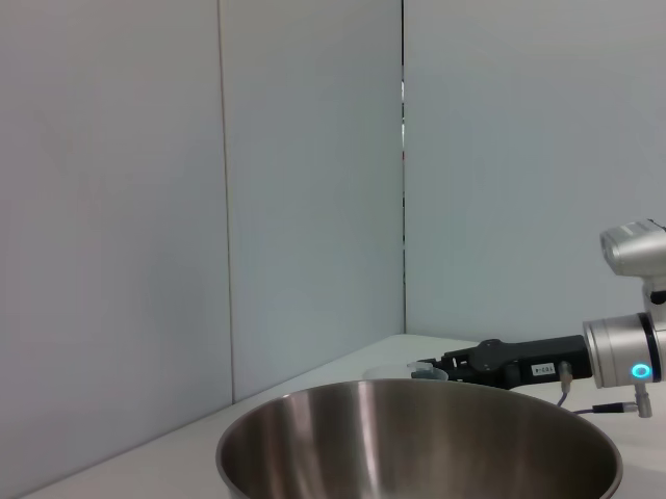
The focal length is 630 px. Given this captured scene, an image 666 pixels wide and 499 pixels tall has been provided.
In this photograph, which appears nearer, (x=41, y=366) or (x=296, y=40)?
(x=41, y=366)

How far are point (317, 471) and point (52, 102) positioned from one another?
346 millimetres

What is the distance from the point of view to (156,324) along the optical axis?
59.3cm

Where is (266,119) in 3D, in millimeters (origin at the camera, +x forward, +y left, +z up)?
(716, 66, 150)

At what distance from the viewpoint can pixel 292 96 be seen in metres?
0.753

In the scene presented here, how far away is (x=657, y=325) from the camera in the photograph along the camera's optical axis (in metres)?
0.492

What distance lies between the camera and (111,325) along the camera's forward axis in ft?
1.812

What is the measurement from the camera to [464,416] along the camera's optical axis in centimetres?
45.8

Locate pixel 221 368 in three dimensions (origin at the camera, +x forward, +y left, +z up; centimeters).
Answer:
(66.5, 11.0, -12.2)

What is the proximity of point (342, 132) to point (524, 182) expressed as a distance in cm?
26.8

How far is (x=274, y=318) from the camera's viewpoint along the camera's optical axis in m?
0.735

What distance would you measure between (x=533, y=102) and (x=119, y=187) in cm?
58.7

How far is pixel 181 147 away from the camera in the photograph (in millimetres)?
612

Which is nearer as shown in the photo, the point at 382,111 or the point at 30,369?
the point at 30,369

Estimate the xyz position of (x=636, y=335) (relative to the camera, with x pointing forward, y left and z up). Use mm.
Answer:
(500, -242, -65)

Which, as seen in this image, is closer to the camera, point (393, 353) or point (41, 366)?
point (41, 366)

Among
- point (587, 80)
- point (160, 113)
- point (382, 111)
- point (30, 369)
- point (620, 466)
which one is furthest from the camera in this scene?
point (382, 111)

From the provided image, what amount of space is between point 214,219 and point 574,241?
50.0 centimetres

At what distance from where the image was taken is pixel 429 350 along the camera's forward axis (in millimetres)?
886

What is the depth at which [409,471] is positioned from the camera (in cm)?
45.6

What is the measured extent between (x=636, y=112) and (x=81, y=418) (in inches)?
28.84

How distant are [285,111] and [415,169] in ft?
0.992

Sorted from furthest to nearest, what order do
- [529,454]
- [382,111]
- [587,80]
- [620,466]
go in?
1. [382,111]
2. [587,80]
3. [529,454]
4. [620,466]
